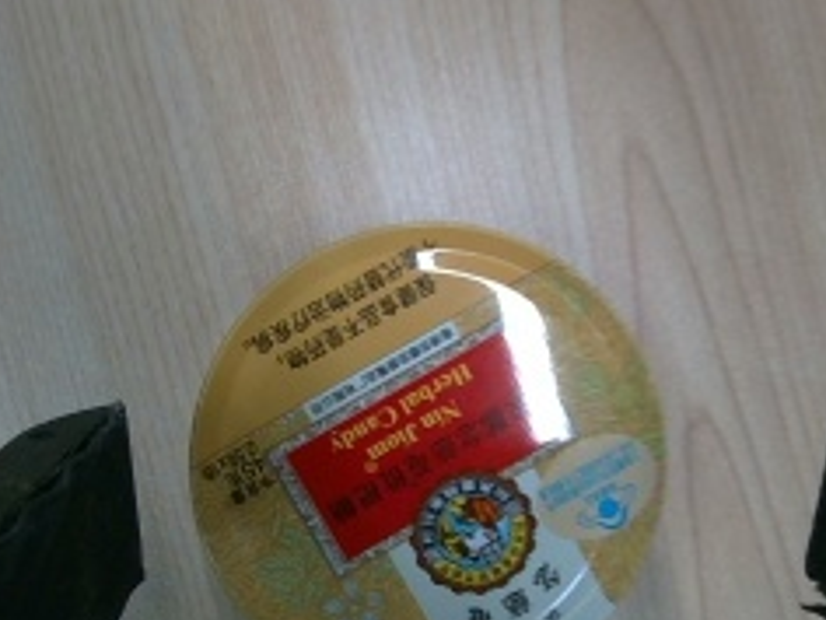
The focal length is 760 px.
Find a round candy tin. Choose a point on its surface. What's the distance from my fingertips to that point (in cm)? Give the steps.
Where the fingertips would meet: pixel (465, 432), depth ~ 11.2 cm
Round candy tin: pixel (428, 443), depth ~ 11.0 cm
Forward = object depth - fingertip depth = 11.0 - 11.2 = -0.2 cm
Right of the fingertips ~ -0.5 cm
Down from the fingertips ~ 0.1 cm
Total distance = sqrt(forward**2 + right**2 + down**2) = sqrt((-0.2)**2 + (-0.5)**2 + 0.1**2) = 0.5 cm
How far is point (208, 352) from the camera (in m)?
0.132
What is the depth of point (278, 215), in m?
0.132
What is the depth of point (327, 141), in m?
0.132
